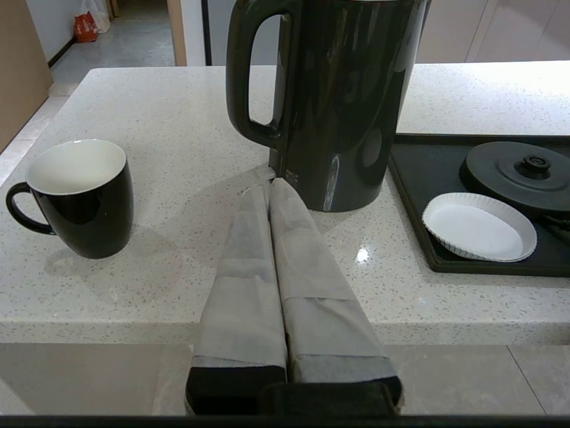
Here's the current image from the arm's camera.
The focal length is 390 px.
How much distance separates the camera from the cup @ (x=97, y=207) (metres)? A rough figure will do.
Estimated at 0.32 m.

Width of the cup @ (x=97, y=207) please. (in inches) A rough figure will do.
Looks like 4 in.

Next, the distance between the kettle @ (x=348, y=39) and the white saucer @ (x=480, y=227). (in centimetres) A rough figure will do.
Roughly 25 cm in a straight line.

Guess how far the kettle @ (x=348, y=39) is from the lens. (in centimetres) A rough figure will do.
I'd estimate 32 cm.

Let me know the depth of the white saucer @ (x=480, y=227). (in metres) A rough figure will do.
0.41 m.

